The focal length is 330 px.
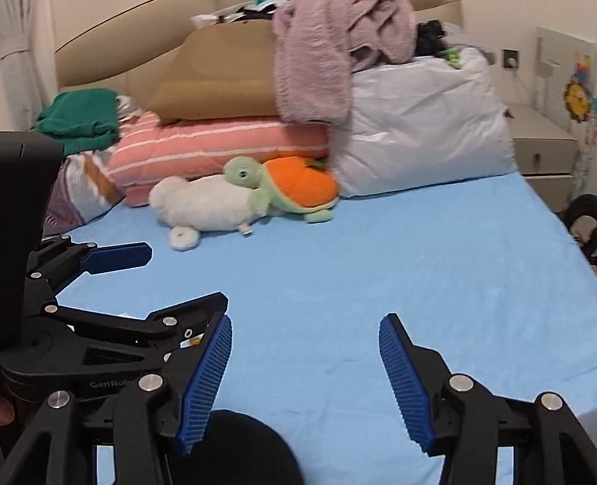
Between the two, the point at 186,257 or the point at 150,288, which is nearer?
the point at 150,288

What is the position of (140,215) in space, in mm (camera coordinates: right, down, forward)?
(-447, -74, 845)

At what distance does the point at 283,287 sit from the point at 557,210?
1234 millimetres

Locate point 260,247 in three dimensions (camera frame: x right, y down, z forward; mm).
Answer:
(-76, 10, 655)

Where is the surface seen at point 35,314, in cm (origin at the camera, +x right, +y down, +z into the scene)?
(-11.7, 3.2, 10.8)

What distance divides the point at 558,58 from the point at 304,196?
4.032 ft

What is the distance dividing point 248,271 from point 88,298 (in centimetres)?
38.6

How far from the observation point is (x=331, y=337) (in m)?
0.47

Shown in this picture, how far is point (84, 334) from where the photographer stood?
0.387ft

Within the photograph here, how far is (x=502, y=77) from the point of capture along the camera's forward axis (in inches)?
42.79

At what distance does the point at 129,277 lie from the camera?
0.65m

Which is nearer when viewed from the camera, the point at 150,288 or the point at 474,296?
the point at 474,296

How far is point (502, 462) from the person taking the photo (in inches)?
10.64

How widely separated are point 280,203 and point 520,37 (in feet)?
4.23

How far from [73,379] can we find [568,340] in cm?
57.7

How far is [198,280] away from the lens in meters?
0.60

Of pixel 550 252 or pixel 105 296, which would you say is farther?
pixel 105 296

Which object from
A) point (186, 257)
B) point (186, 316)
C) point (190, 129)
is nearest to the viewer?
point (186, 316)

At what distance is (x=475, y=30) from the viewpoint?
95.4 centimetres

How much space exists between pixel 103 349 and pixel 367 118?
2.143 ft

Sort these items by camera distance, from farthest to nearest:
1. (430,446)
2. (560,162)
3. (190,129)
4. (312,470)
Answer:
1. (560,162)
2. (190,129)
3. (312,470)
4. (430,446)

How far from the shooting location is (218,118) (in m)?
0.75

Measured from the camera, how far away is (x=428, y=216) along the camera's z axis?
0.64 meters
